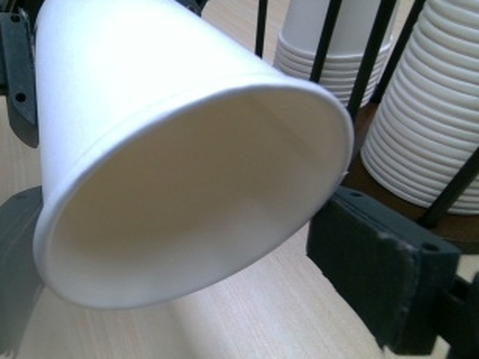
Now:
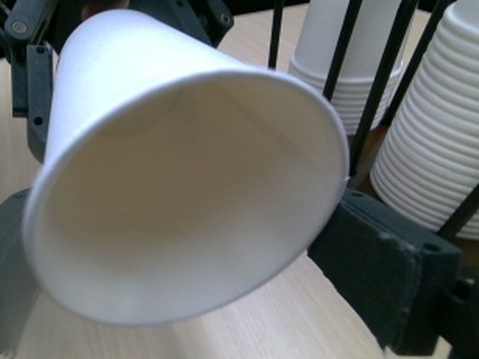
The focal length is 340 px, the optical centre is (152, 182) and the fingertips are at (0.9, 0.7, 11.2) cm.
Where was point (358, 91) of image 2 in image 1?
[347, 67]
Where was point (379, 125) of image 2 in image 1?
[369, 102]
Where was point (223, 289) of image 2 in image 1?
[217, 272]
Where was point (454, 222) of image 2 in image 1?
[446, 197]
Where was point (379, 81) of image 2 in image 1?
[368, 58]
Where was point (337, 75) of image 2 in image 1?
[326, 52]
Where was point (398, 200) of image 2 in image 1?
[390, 177]
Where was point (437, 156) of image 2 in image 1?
[429, 131]
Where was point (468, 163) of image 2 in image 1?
[462, 136]
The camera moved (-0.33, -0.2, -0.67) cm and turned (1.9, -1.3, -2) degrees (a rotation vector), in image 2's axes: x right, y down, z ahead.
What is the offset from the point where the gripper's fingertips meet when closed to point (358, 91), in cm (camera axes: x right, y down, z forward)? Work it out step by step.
In image 1: (347, 67)
Lens distortion: small
Corrected for the turn = (347, 67) rotated by (-1.9, 1.3, 2) degrees = (359, 85)
Shift in y = 85 - 91 = -6 px, too small to triangulate
Depth ≈ 22.9 cm
Right of the camera = (x - centre x) × depth / focal length = (358 - 152) × 22.9 / 340 = 13.9 cm
Down from the camera = (y - centre y) × depth / focal length = (91 - 182) × 22.9 / 340 = -6.1 cm
Offset = (right, down, depth) - fingertips = (13.9, -6.1, 22.9) - (0.9, 0.7, 11.2) = (13.0, -6.8, 11.7) cm
Between the fingers? no
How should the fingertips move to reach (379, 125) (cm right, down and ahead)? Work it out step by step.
In image 1: (369, 102)
Lens distortion: small
Corrected for the turn = (369, 102) rotated by (-1.9, 1.3, 2) degrees = (381, 120)
Shift in y = 120 - 125 = -5 px, too small to triangulate
Depth ≈ 26.0 cm
Right of the camera ≈ 17.6 cm
Down from the camera ≈ -4.4 cm
Offset = (right, down, depth) - fingertips = (17.6, -4.4, 26.0) - (0.9, 0.7, 11.2) = (16.7, -5.1, 14.8) cm
Between the fingers? no
